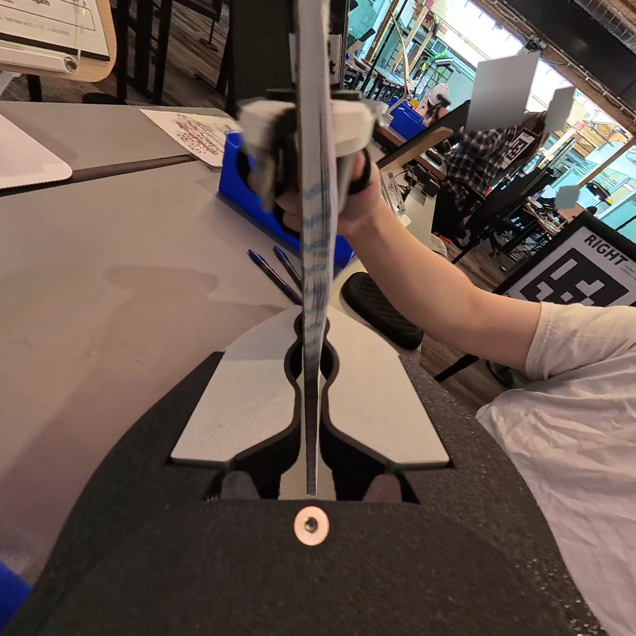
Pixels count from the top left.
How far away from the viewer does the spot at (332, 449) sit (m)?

Somewhere near 0.07 m.

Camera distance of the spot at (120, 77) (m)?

The spot at (120, 77) sits about 1.61 m away.

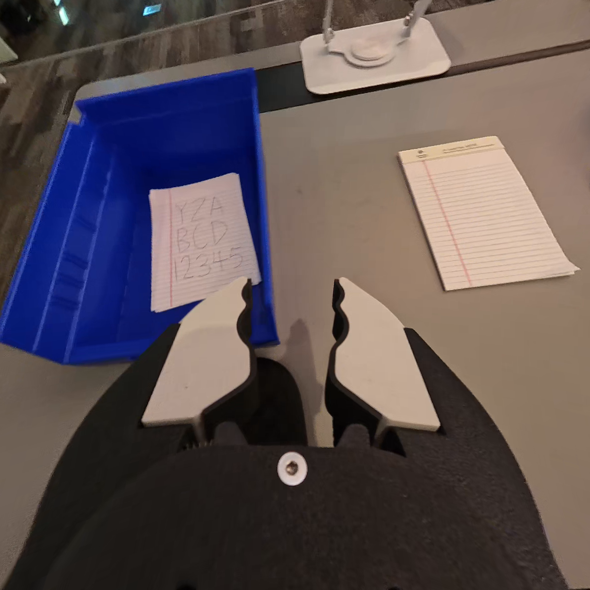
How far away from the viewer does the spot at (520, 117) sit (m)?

Somewhere near 0.34 m.

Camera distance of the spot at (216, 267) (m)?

The spot at (216, 267) sits about 0.30 m away.

